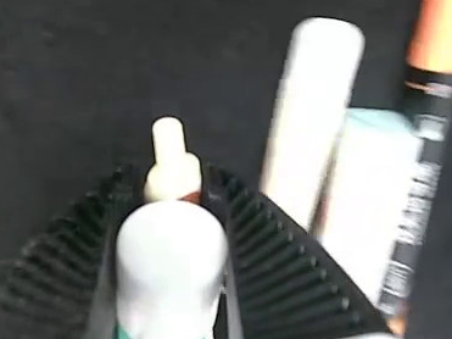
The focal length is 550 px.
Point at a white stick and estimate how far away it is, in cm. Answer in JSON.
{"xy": [314, 100], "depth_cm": 14.1}
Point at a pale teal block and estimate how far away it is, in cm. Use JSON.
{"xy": [364, 192], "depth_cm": 13.8}
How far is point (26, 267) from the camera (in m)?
0.098
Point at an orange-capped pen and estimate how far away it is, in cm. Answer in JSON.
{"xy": [441, 57], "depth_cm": 13.7}
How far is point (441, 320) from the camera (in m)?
0.171
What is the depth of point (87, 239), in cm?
10.6
